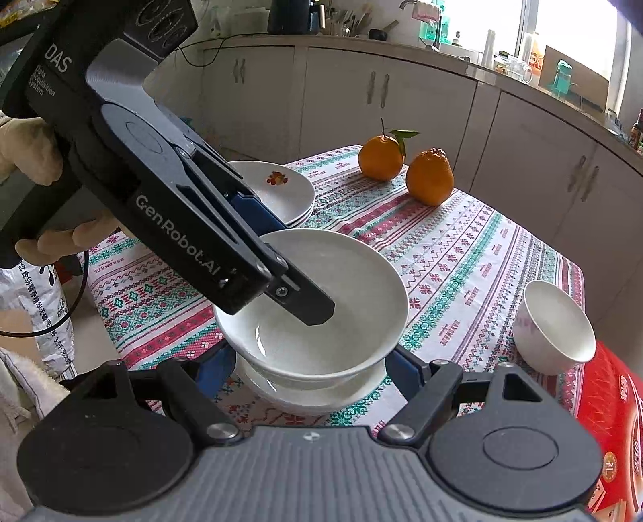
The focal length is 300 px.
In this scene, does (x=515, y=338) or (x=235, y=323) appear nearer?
(x=235, y=323)

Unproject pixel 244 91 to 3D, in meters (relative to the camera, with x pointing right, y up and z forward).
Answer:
(-0.367, 1.017, 1.401)

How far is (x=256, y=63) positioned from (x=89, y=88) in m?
1.580

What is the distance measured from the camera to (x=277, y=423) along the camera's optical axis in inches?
7.69

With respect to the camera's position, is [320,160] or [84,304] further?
[84,304]

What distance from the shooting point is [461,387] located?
8.6 centimetres

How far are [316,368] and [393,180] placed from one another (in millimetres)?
444

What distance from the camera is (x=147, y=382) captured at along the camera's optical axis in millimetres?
82

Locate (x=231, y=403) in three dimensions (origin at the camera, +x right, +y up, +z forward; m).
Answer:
(-0.059, -0.095, 0.202)

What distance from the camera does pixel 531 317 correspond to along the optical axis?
21.8cm

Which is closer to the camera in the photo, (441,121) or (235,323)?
(235,323)

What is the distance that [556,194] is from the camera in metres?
0.737

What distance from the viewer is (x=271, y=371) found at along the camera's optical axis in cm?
11.1

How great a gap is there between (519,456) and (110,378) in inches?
4.20

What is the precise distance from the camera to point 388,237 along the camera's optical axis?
37.8cm

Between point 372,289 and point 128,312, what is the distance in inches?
8.85

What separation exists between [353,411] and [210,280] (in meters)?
0.169

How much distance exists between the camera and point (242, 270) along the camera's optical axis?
3.53 inches

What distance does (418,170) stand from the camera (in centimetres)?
42.6

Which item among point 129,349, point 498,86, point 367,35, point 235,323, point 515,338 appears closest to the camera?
point 235,323

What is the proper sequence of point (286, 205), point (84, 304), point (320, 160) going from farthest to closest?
point (84, 304) → point (320, 160) → point (286, 205)

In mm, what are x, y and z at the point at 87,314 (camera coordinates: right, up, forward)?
(-813, -142, 862)

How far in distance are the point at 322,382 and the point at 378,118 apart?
1.184 m
